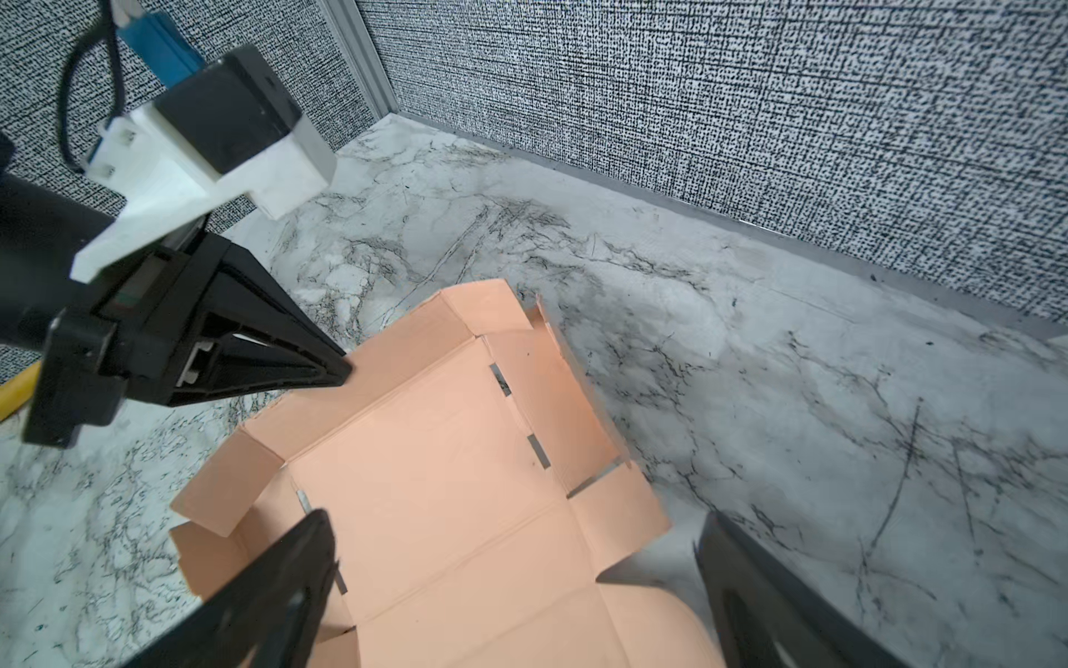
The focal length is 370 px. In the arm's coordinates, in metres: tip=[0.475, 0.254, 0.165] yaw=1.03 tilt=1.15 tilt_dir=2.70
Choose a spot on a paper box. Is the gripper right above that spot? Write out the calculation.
Paper box: at (440, 475)
Spot straight below the gripper: (572, 594)
Error right in the picture: about -0.068 m
Error up in the picture: about 0.050 m
Picture right, in the arm's axes = (cos(yaw), sin(yaw)) = (cos(1.03), sin(1.03)) = (0.515, 0.857)
Picture up, in the arm's axes = (-sin(yaw), cos(yaw)) = (-0.857, 0.515)
Move = error right * picture right + error up * picture up = -0.068 * (0.515, 0.857) + 0.050 * (-0.857, 0.515) = (-0.078, -0.033) m
New position = tip + move = (0.475, 0.254) + (-0.078, -0.033) = (0.397, 0.221) m
Distance to move = sqrt((-0.078)^2 + (-0.033)^2) = 0.085 m
Lined up (within 0.02 m)? 0.085 >= 0.02, so no
